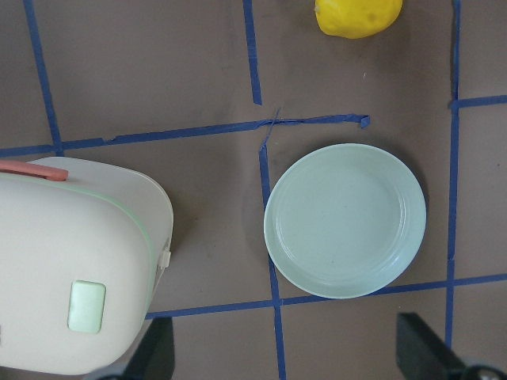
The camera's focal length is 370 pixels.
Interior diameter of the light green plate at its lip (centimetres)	18.9
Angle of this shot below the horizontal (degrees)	76
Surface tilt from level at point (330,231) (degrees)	1
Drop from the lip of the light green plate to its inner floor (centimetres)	1.4
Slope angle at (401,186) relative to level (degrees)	21
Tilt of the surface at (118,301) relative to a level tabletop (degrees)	19
